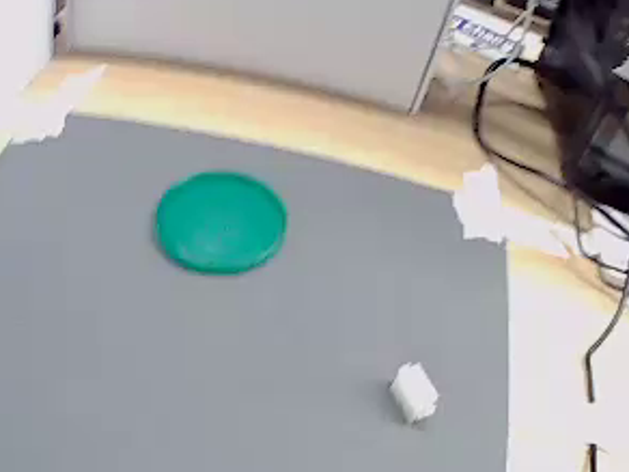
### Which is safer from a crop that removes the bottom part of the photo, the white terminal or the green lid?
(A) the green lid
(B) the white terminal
A

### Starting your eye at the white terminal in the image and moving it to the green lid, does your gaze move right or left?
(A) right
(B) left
B

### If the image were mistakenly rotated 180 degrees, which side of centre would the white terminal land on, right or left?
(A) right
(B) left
B

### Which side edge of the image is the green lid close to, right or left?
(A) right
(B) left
B

